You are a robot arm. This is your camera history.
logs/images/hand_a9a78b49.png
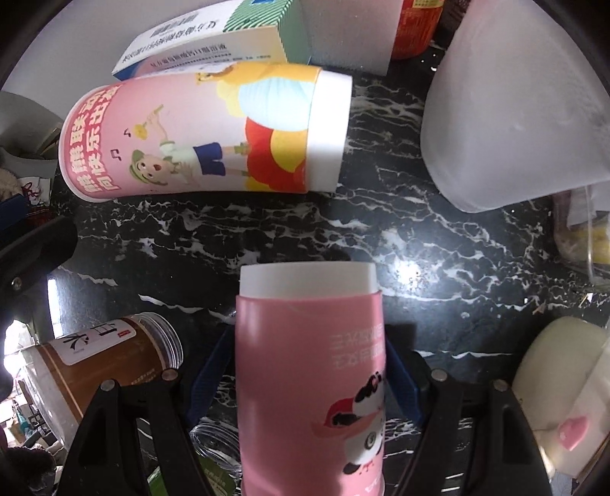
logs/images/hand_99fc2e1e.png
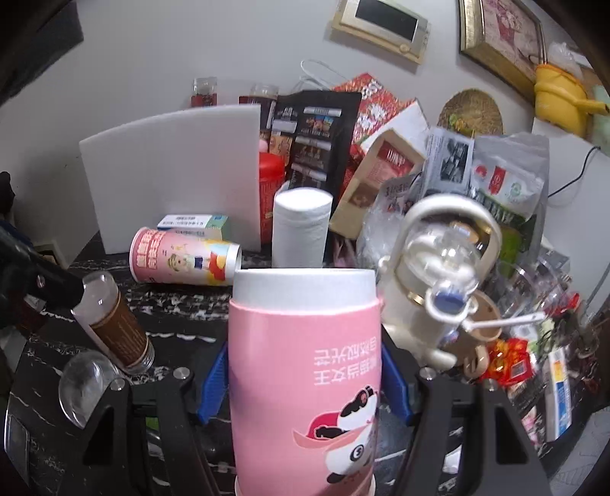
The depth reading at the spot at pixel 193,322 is 290 mm.
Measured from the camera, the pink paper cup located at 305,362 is 72 mm away.
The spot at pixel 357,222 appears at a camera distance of 369 mm.
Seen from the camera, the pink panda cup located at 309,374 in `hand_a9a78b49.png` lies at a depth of 71 mm.
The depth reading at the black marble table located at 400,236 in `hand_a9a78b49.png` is 130 mm.
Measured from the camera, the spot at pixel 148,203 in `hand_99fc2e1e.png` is 345 mm away.
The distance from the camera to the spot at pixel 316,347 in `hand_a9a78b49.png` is 73 mm.
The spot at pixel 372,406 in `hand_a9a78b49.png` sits 77 mm from the camera.
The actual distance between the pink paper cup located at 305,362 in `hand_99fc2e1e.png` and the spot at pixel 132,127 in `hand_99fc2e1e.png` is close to 410 mm.
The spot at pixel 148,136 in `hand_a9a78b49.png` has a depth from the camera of 74 mm.
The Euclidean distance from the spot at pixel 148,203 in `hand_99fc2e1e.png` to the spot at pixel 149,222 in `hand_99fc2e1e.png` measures 40 mm.
